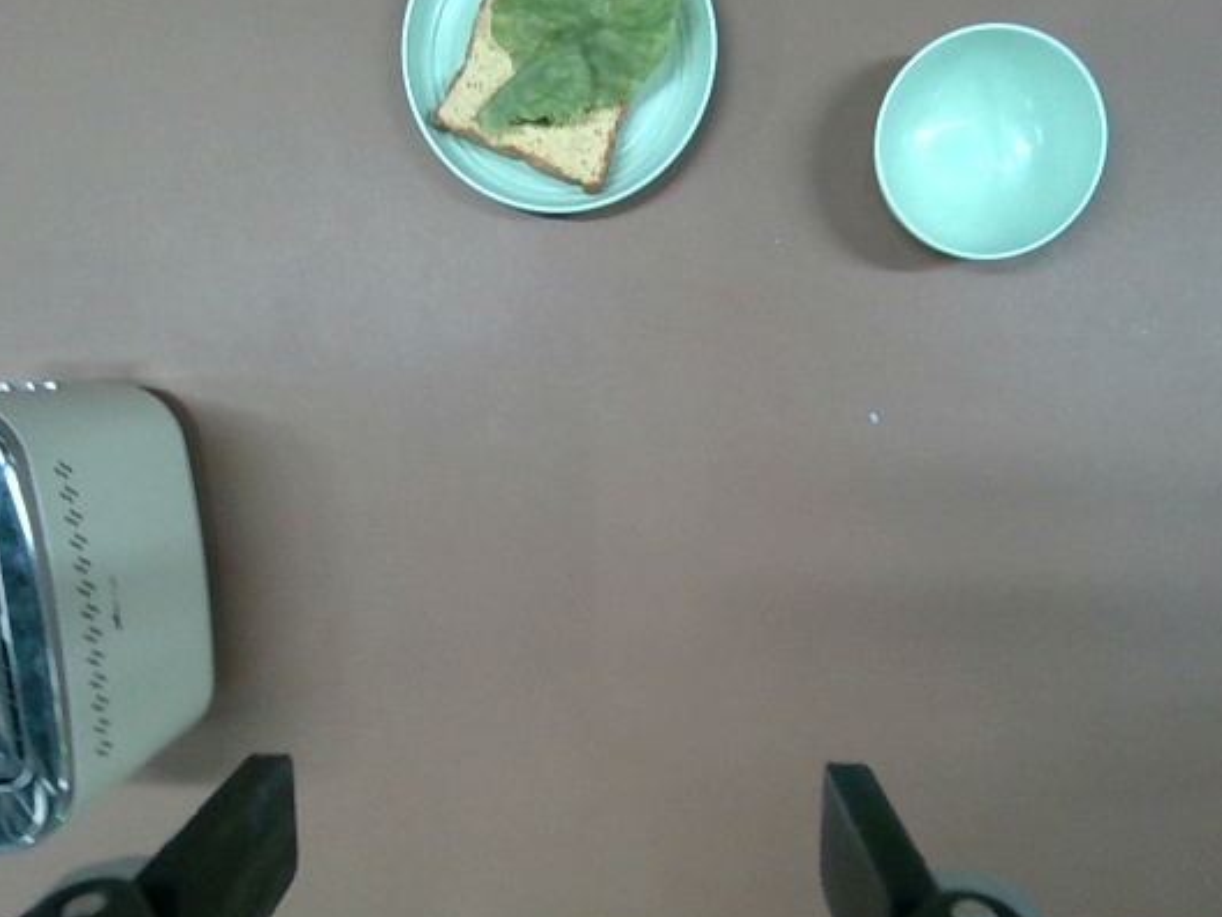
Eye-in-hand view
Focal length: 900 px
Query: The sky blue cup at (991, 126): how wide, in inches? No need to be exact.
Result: 5 in
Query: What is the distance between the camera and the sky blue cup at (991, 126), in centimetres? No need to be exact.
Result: 56 cm
